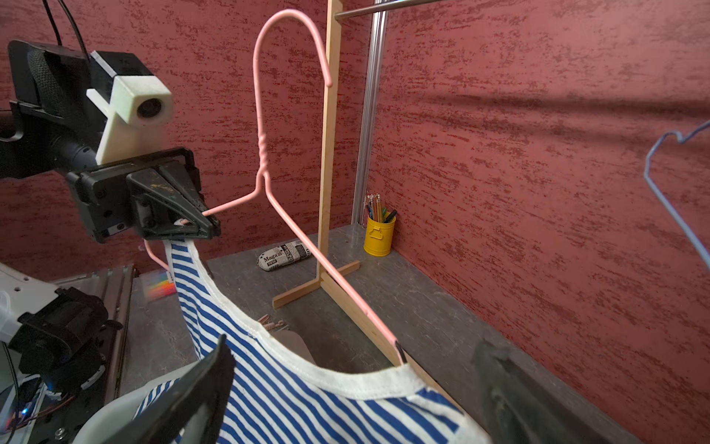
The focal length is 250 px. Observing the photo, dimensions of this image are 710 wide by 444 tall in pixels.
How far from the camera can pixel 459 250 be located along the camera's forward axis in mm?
667

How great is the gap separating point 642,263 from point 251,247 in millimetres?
912

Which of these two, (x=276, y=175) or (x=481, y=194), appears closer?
(x=481, y=194)

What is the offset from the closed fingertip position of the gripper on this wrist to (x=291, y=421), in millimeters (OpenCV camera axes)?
(-43, 85, 81)

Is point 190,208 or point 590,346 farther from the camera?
point 590,346

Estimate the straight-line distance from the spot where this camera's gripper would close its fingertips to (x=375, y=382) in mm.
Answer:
57

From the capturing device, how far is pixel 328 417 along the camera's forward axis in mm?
158

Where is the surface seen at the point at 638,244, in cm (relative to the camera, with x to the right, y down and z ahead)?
(45.5, 4.0, 39.1)

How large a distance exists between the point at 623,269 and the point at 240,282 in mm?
781

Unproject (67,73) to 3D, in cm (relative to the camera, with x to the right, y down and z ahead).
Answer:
(-25.8, -12.2, 22.6)

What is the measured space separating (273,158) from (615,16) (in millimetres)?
754

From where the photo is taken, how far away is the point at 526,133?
49.4 centimetres

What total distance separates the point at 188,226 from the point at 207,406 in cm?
19.6

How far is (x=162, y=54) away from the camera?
54.0 centimetres

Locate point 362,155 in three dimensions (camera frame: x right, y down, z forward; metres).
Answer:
(0.045, -0.214, 0.919)

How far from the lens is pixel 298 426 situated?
0.173 metres

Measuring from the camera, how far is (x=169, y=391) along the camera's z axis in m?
0.069

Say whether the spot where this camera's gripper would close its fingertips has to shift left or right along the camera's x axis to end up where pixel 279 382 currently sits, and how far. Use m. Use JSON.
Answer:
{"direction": "left", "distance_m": 0.052}

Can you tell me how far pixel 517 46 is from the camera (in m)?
0.482

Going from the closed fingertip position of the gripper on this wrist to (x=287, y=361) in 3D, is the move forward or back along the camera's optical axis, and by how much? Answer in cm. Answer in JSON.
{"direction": "forward", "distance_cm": 7.6}

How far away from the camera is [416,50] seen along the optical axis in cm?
68.1

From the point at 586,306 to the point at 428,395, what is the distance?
20.71 inches

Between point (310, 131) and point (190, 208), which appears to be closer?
point (190, 208)

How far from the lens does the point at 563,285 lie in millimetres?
484

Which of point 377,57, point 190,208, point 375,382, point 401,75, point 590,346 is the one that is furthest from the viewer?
point 377,57

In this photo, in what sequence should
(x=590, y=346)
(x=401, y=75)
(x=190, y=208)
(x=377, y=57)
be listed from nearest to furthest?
1. (x=190, y=208)
2. (x=590, y=346)
3. (x=401, y=75)
4. (x=377, y=57)

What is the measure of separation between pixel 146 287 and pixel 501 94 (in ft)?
2.913
